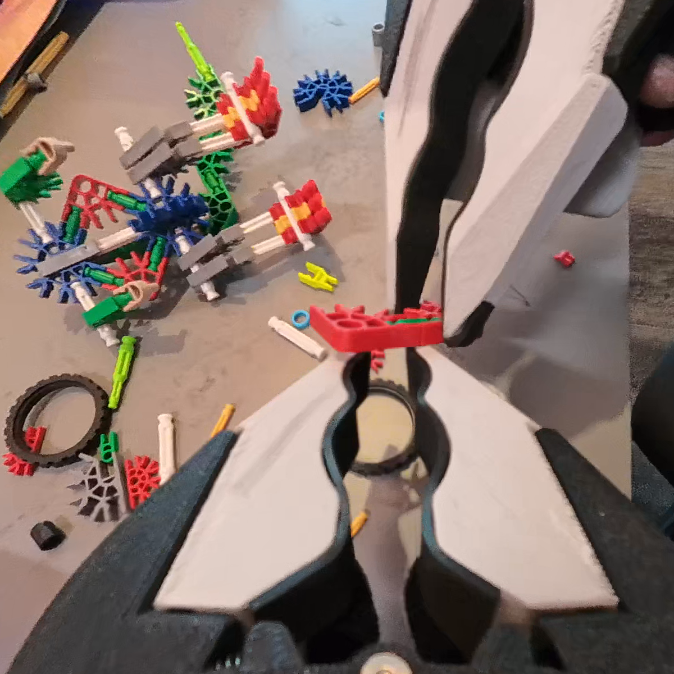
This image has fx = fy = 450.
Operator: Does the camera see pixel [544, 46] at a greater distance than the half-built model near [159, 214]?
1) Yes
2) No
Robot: 2
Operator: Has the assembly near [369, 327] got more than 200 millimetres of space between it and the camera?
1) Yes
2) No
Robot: 2
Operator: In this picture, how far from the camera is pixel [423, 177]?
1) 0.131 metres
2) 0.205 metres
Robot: 1
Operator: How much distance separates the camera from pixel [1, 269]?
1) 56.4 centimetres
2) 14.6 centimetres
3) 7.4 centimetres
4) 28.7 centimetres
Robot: 4
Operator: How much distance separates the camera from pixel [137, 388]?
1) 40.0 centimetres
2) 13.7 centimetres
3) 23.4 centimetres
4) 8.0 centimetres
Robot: 3
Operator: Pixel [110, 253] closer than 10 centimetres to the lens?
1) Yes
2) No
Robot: 2
